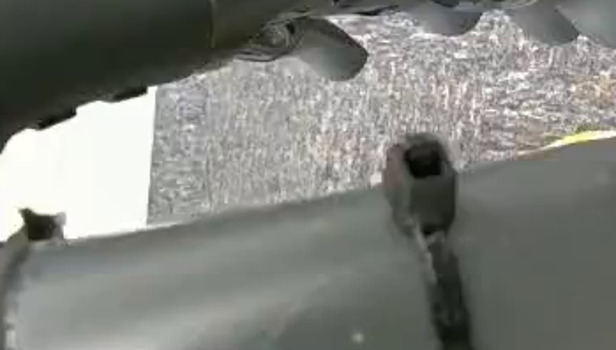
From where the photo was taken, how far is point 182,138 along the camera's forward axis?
1.112 metres

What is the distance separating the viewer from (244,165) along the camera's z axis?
1.006 meters

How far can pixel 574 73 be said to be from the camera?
0.643m

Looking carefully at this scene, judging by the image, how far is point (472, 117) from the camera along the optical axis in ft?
2.401

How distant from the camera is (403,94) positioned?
802 mm
